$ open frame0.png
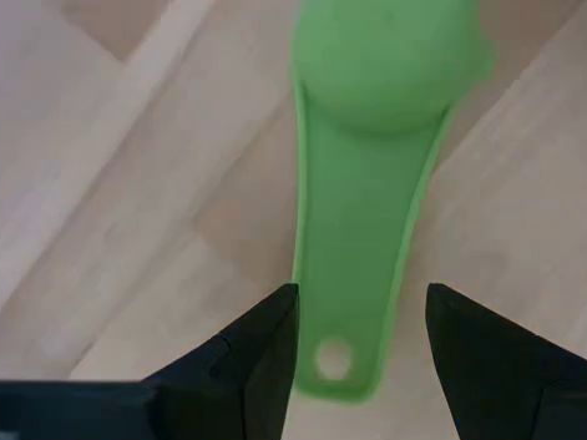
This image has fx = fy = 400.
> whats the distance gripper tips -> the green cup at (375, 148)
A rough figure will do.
4 cm
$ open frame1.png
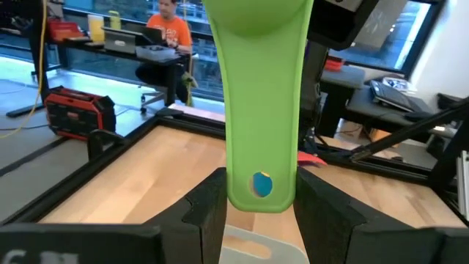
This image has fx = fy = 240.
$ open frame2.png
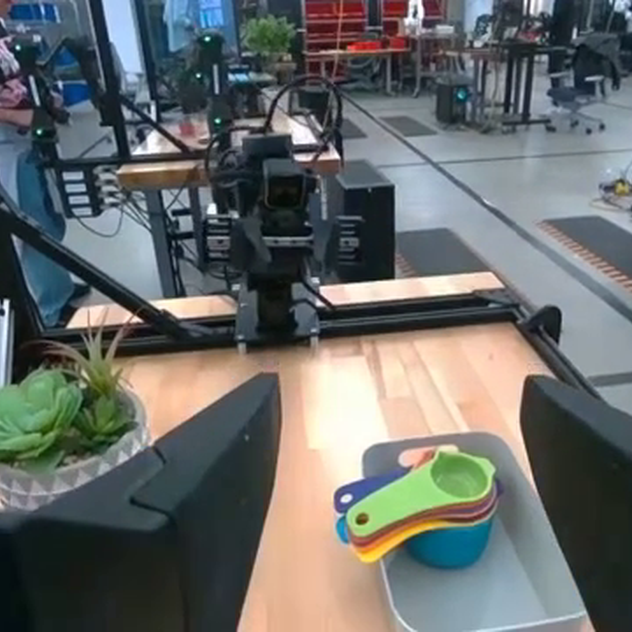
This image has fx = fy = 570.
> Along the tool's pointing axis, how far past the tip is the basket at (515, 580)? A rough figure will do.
28 cm
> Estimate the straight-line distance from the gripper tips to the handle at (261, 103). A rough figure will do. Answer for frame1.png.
3 cm
